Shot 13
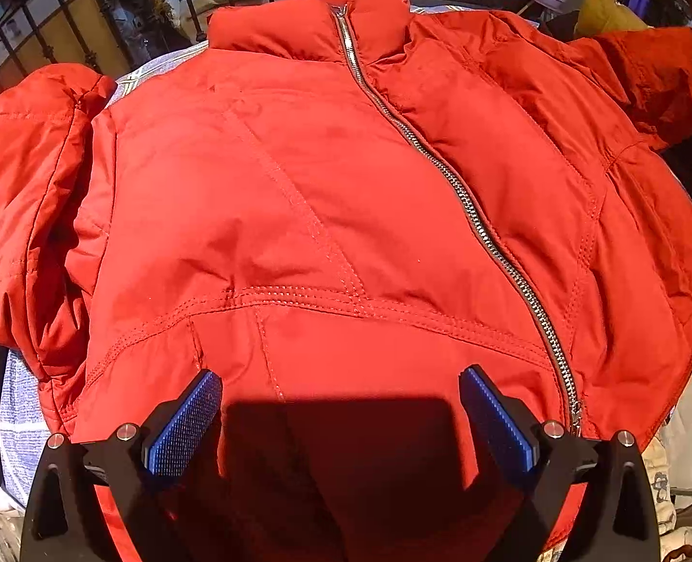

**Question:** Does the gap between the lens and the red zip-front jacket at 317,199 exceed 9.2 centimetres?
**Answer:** Yes.

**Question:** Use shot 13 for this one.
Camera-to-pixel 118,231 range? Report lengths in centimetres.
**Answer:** 13.5

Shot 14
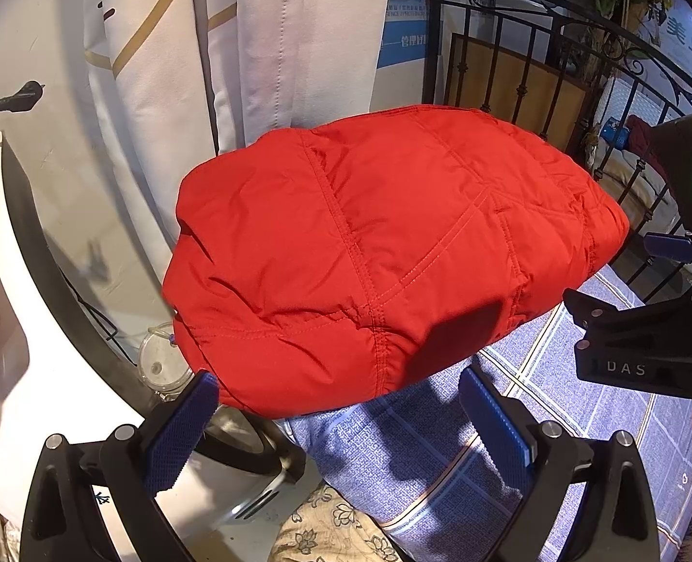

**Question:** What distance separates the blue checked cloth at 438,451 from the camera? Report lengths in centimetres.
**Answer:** 30.6

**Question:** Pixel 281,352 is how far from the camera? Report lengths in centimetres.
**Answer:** 19.1

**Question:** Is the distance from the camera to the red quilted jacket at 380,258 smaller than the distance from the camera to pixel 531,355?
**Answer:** Yes.

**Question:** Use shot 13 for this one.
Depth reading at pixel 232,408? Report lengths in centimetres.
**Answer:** 11.0

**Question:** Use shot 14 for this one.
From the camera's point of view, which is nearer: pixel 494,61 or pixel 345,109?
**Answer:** pixel 345,109

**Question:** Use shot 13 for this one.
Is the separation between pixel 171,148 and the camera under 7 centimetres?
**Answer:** No.

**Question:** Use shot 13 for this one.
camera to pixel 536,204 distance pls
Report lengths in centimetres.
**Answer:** 14.3

